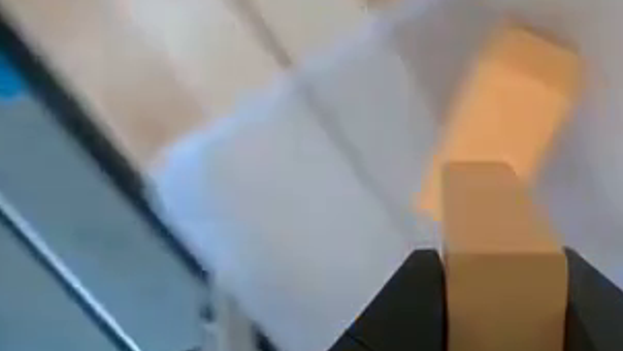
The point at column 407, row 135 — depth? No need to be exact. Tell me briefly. 10 inches.
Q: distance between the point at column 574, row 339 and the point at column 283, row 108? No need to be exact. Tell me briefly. My estimate is 8 inches.
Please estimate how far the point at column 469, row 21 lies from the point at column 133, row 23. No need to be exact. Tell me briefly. 5 inches
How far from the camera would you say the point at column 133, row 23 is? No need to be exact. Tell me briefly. 11 inches.
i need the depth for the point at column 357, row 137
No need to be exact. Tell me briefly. Close to 10 inches.
